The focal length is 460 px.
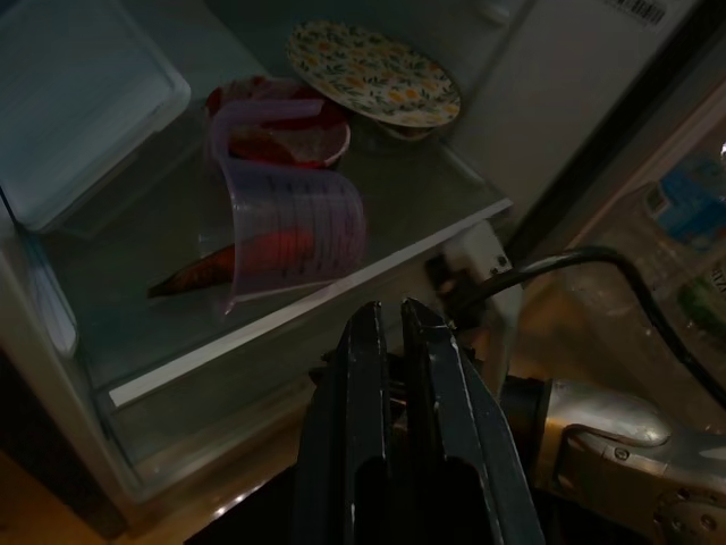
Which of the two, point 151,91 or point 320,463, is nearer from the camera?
point 320,463

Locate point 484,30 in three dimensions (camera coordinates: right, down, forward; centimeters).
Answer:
(11.5, -24.0, 46.0)

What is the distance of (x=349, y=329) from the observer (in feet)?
0.31

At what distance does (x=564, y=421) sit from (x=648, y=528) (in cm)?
5.9

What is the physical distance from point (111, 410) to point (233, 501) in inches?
11.72

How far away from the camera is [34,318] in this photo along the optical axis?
0.18m

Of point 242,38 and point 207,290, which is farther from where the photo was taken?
point 242,38

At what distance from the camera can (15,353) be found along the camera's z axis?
0.595 ft

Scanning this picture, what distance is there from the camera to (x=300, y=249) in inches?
11.79

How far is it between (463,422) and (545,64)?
0.45m

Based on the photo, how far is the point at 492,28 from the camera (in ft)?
1.49

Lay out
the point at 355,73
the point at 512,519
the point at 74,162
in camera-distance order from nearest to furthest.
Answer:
1. the point at 512,519
2. the point at 74,162
3. the point at 355,73

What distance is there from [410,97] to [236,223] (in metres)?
0.26

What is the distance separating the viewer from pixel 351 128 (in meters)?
0.43

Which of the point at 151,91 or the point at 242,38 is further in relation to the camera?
the point at 242,38

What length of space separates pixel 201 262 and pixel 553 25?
0.37 m

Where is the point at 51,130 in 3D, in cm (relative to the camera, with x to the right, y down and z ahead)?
(-21.0, -9.2, 30.3)

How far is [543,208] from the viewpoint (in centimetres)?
49.0

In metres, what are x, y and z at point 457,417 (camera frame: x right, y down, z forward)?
(0.014, 0.023, 0.072)

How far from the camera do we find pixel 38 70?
0.32 metres

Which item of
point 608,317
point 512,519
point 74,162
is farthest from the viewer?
point 608,317

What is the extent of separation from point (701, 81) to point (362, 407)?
0.40 meters

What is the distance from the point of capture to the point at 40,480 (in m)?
0.27
